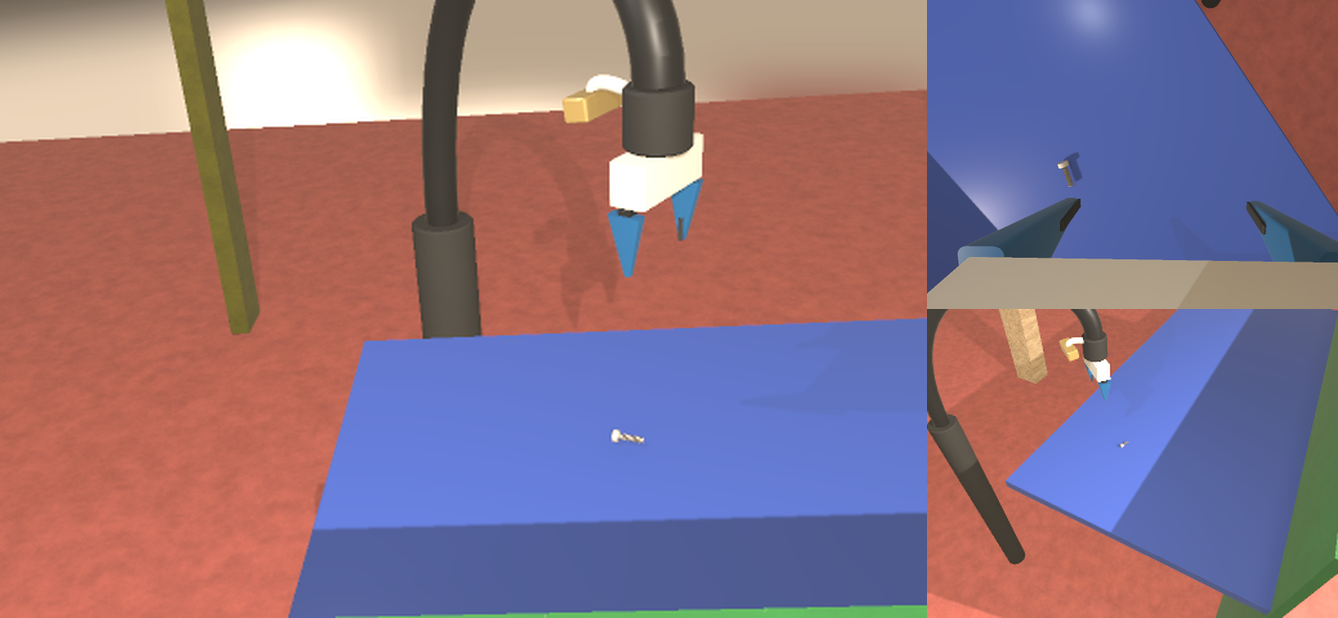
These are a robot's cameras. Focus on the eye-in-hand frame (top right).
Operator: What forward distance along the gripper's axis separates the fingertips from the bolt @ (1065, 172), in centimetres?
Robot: Approx. 13 cm.
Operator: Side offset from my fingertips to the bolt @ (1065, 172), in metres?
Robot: 0.11 m left.
